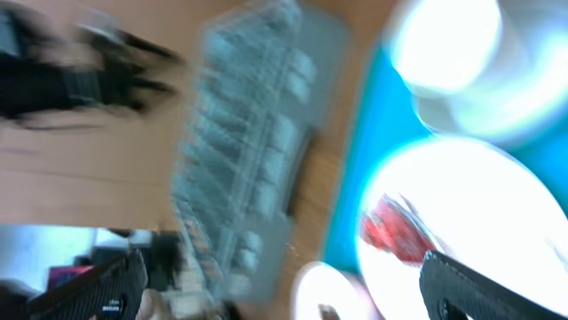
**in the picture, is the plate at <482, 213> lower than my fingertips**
No.

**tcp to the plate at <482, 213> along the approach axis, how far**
134 millimeters.

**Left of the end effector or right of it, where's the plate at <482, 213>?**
Right.

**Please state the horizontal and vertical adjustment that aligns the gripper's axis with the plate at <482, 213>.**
Right 172 millimeters; down 74 millimeters.

